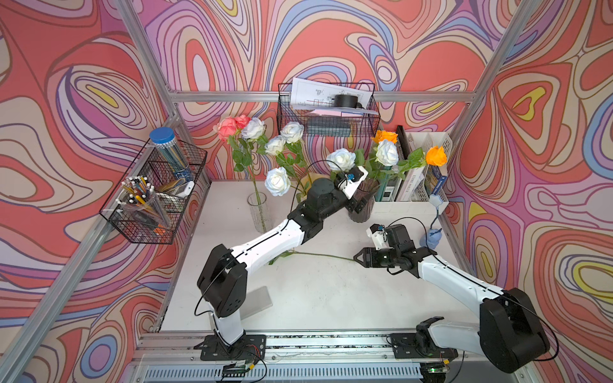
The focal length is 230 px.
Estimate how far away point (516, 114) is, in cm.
74.9
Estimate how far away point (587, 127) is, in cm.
55.9
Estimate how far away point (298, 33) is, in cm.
78.3
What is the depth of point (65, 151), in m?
0.537
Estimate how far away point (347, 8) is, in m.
0.735
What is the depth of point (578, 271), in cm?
58.2
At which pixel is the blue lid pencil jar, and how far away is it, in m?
(163, 138), 0.704 m
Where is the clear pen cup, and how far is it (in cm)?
(139, 200), 58.9 cm
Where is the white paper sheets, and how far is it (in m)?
(308, 95), 0.874 m
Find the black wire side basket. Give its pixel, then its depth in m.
(147, 205), 0.628 m
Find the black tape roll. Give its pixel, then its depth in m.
(345, 101), 0.835 m
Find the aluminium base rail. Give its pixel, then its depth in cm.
(289, 357), 73.2 cm
